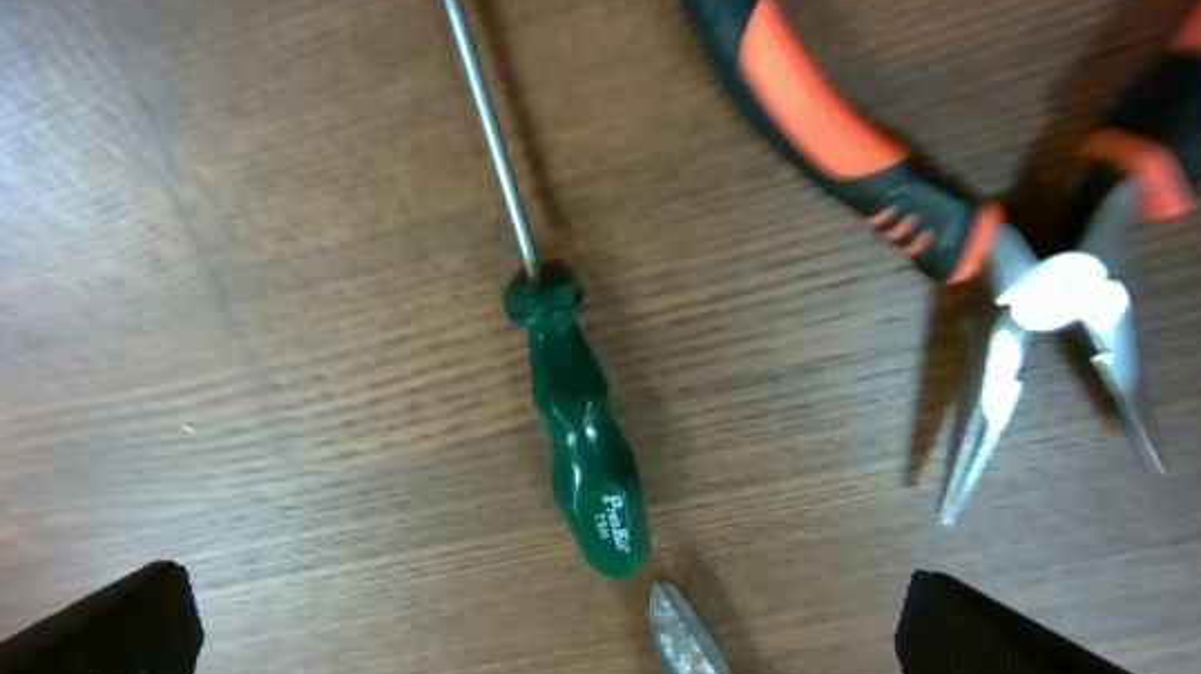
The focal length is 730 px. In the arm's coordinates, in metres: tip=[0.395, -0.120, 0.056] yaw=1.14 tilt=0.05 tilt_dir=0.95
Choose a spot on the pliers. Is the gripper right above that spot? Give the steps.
Pliers: at (1186, 112)
Going straight down, the gripper lands at: (534, 394)
Gap right in the image ≈ 0.111 m
Gap up in the image ≈ 0.055 m
Image right, in the arm's axes = (cos(yaw), sin(yaw)) = (cos(1.14), sin(1.14)) = (0.418, 0.909)
Image up, in the arm's axes = (-sin(yaw), cos(yaw)) = (-0.909, 0.418)
Move = gap right × image right + gap up × image up = 0.111 × (0.418, 0.909) + 0.055 × (-0.909, 0.418) = (-0.004, 0.124) m
New position = tip + move = (0.395, -0.120) + (-0.004, 0.124) = (0.391, 0.004) m
Distance to move = √((-0.004)² + 0.124²) = 0.124 m
Lined up (within 0.02 m)? 0.124 ≥ 0.02, so no
